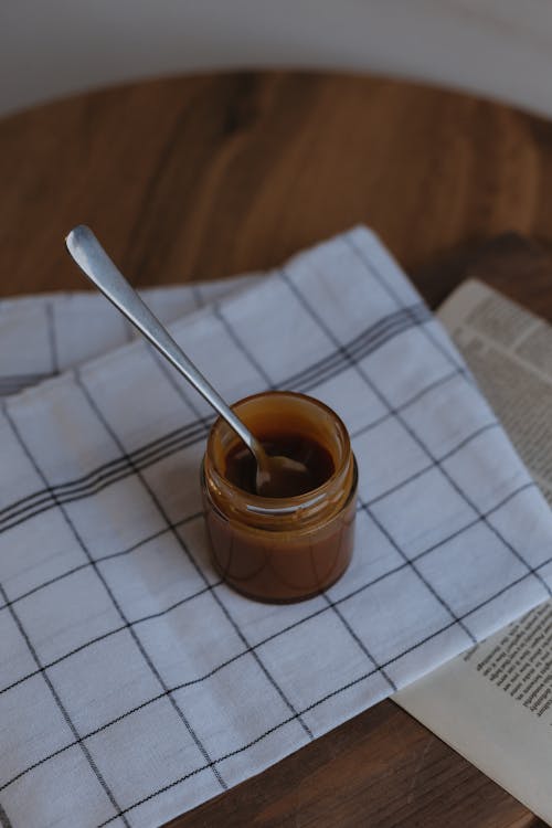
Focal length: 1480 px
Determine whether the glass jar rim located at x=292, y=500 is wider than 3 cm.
Yes
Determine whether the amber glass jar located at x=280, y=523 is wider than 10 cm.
No
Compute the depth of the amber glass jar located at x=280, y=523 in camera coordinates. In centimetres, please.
57.0 cm, roughly.
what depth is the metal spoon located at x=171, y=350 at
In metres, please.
Around 0.574 m.
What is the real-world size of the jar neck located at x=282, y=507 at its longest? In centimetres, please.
I'd put the jar neck located at x=282, y=507 at 5.2 cm.
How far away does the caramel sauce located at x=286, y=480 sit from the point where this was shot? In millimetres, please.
595 mm from the camera.
